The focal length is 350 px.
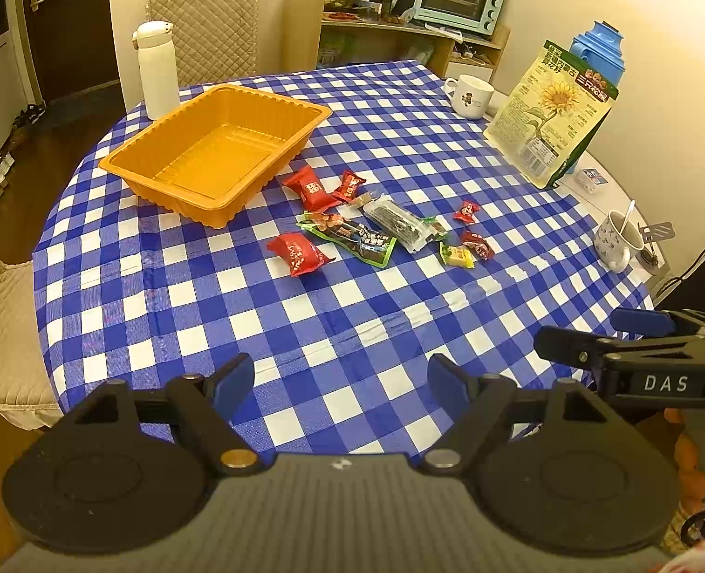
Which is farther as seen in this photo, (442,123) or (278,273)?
(442,123)

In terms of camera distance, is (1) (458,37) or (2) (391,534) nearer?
(2) (391,534)

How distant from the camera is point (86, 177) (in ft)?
1.32

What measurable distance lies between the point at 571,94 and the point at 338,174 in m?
0.46

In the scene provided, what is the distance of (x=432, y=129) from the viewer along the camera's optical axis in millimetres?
609

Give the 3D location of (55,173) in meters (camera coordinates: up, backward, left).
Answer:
(0.648, -1.398, 1.740)

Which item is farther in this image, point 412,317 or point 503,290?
point 503,290

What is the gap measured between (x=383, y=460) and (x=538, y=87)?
710mm

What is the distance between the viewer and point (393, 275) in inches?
15.32

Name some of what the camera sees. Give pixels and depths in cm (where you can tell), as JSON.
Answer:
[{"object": "yellow candy", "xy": [457, 254], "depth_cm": 40.9}, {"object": "empty orange plastic tray", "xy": [132, 166]}, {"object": "clear dark packet", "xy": [398, 221]}, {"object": "white flask", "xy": [155, 70], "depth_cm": 43.2}, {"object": "sunflower-seed bag", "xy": [552, 120], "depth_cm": 51.1}, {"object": "green packet", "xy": [351, 237], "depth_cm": 38.7}]

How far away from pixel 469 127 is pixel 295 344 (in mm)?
592

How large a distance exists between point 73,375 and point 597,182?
93.1 centimetres

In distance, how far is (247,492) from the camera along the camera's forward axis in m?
0.05

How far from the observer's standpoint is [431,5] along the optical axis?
1.03 metres

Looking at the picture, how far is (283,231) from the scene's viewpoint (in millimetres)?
398

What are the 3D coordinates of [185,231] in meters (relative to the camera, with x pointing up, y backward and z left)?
(0.064, -0.373, 0.196)

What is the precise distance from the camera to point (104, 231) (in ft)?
1.12

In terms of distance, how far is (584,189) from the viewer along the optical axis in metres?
0.60
